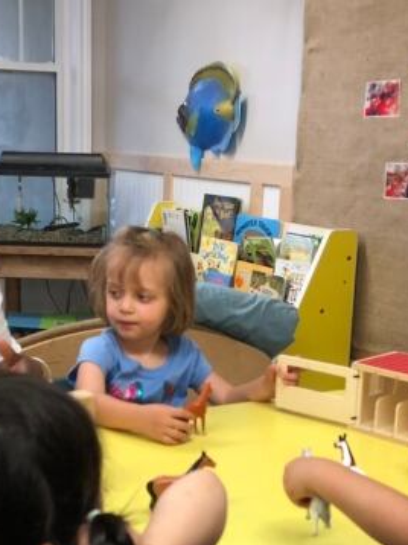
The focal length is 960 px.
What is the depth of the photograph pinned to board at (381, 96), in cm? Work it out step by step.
Edge pixels: (381, 80), (381, 117)
Actual span: about 11.5 cm
Span in pixels = 117 - 80 = 37 px
Distance from the camera = focal length * actual span / span in pixels = 960 * 11.5 / 37 = 298.4 cm
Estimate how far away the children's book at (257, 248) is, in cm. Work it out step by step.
Edge pixels: (238, 245), (275, 254)
Actual span: about 13.3 cm
Span in pixels = sqrt((275 - 238)^2 + (254 - 245)^2) = 38 px
Distance from the camera = focal length * actual span / span in pixels = 960 * 13.3 / 38 = 336.0 cm
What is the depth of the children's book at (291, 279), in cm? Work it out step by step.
Edge pixels: (294, 260), (295, 306)
Actual span: about 15.1 cm
Span in pixels = sqrt((295 - 294)^2 + (306 - 260)^2) = 46 px
Distance from the camera = focal length * actual span / span in pixels = 960 * 15.1 / 46 = 315.1 cm
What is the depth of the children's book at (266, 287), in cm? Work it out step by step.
Edge pixels: (250, 280), (287, 289)
Actual span: about 12.8 cm
Span in pixels = sqrt((287 - 250)^2 + (289 - 280)^2) = 38 px
Distance from the camera = focal length * actual span / span in pixels = 960 * 12.8 / 38 = 323.4 cm
